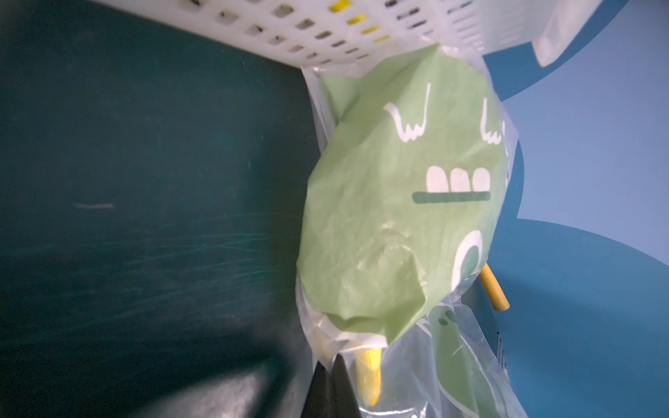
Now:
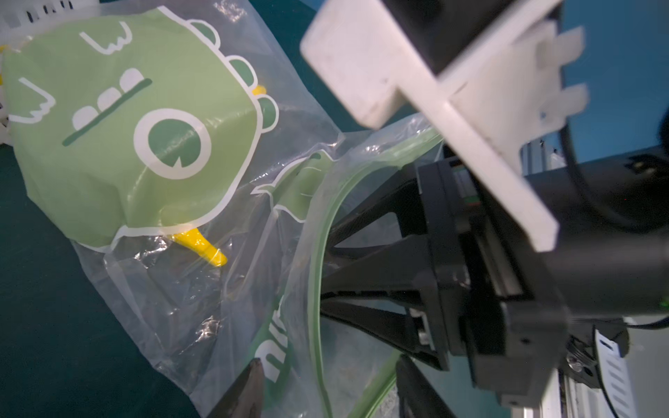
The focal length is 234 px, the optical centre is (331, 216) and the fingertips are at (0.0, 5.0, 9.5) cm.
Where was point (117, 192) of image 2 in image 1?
[417, 303]
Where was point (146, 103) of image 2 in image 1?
[478, 219]
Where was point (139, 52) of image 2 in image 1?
[495, 159]
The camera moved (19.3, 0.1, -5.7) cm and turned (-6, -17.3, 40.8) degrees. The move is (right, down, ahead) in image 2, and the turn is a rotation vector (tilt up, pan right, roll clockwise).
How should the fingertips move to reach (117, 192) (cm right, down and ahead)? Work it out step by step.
Same point in image 1: (417, 303)
Lens distortion: small
Without the rotation = (417, 303) rotated by (6, 17.3, -40.8) degrees = (539, 175)
Disparity in x = 539 − 117 = 422 px
Pixels from centre = 539 − 331 = 208 px
Depth = (focal length × move right − pixels from centre × move ahead) ÷ disparity = (234 × 19.3 − 208 × (-5.7)) ÷ 422 = (4516.2 − (-1185.6)) ÷ 422 = 5701.8 ÷ 422 = 13.5 cm
Right of the camera = (x − centre x) × depth ÷ focal length = (117 − 331) × 13.5 ÷ 234 = -12.3 cm
Down from the camera = (y − centre y) × depth ÷ focal length = (192 − 216) × 13.5 ÷ 234 = -1.4 cm
Offset = (right, down, depth) − fingertips = (-12.3, -1.4, 13.5) − (0.0, 5.0, 9.5) = (-12.3, -6.4, 4.0) cm
Between the fingers? no
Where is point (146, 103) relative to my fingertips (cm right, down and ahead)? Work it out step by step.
Same point in image 1: (478, 219)
Lens distortion: small
Without the rotation = (478, 219) rotated by (6, 17.3, -40.8) degrees = (545, 37)
Disparity in x = 545 − 146 = 399 px
Pixels from centre = 545 − 331 = 214 px
Depth = (focal length × move right − pixels from centre × move ahead) ÷ disparity = (234 × 19.3 − 214 × (-5.7)) ÷ 399 = (4516.2 − (-1219.8)) ÷ 399 = 5736 ÷ 399 = 14.4 cm
Right of the camera ≈ -11.4 cm
Down from the camera ≈ -6.5 cm
Offset = (right, down, depth) − fingertips = (-11.4, -6.5, 14.4) − (0.0, 5.0, 9.5) = (-11.4, -11.5, 4.9) cm
Between the fingers? no
